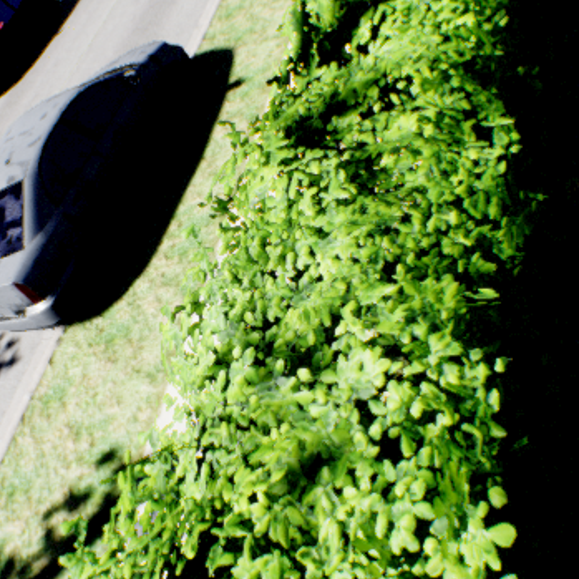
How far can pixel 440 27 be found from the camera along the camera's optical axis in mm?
3159

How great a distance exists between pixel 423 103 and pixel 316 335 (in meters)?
1.30

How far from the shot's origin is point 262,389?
1.92m

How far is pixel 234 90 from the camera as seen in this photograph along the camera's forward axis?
24.3 ft

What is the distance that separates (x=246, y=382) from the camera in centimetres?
203

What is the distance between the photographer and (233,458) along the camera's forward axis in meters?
1.84

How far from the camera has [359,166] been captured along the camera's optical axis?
2.56 meters

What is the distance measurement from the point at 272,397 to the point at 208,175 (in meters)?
5.00

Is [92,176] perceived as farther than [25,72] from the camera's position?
No

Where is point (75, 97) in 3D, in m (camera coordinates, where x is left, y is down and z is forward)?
(2.62, -2.36, 6.13)

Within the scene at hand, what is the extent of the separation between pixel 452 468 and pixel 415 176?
1340 mm

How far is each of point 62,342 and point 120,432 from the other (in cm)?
176

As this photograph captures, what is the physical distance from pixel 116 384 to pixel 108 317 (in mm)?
974

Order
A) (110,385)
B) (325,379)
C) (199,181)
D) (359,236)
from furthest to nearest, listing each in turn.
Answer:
(199,181)
(110,385)
(359,236)
(325,379)

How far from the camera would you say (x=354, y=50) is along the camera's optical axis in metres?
3.19

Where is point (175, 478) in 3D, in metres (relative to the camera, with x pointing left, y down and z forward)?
(0.44, 0.72, 1.96)

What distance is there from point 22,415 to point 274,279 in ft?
14.2

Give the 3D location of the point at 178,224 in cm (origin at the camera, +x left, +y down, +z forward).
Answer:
(134, -77, 618)

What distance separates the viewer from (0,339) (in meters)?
6.76

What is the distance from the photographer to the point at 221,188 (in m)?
6.20

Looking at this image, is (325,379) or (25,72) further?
(25,72)

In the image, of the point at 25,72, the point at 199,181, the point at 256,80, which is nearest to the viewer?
the point at 199,181

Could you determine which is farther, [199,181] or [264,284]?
[199,181]
